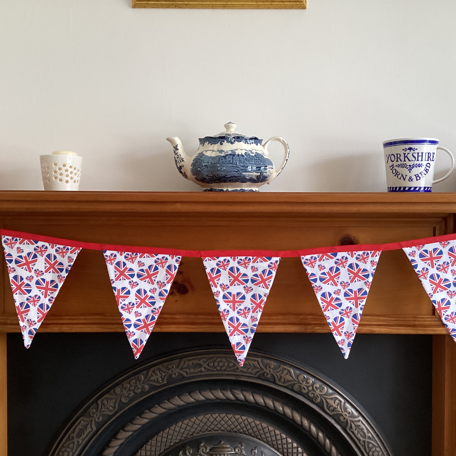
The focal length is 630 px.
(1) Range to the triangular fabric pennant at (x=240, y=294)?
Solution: ~1064 mm.
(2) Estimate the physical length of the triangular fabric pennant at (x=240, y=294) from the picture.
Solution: ~183 mm.
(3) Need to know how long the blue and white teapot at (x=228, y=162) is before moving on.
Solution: ~192 mm.
